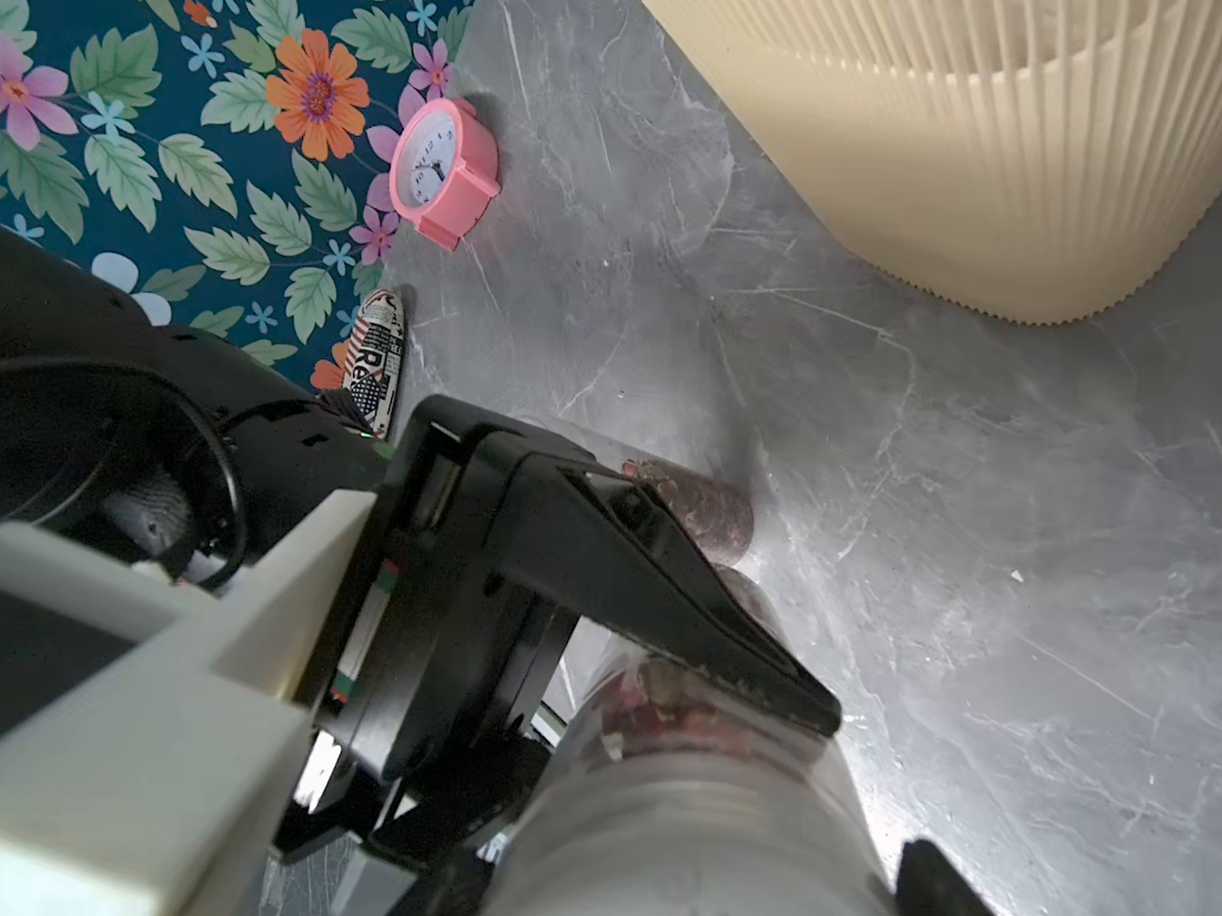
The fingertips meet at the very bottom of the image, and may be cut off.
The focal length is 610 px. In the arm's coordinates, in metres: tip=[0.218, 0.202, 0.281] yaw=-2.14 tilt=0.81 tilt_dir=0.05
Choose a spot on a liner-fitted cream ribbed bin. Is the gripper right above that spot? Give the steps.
Liner-fitted cream ribbed bin: pixel (1013, 145)
Spot straight below the gripper: (943, 714)
Error right in the image ≈ 0.055 m
Error up in the image ≈ 0.170 m
Image right, in the arm's axes = (cos(yaw), sin(yaw)) = (cos(-2.14), sin(-2.14)) = (-0.539, -0.842)
Image up, in the arm's axes = (-sin(yaw), cos(yaw)) = (0.842, -0.539)
Move = error right · image right + error up · image up = 0.055 · (-0.539, -0.842) + 0.170 · (0.842, -0.539) = (0.113, -0.138) m
Target = tip + move = (0.218, 0.202) + (0.113, -0.138) = (0.331, 0.064) m
Distance to move = √(0.113² + (-0.138)²) = 0.178 m
Lined up (within 0.02 m)? 0.178 ≥ 0.02, so no
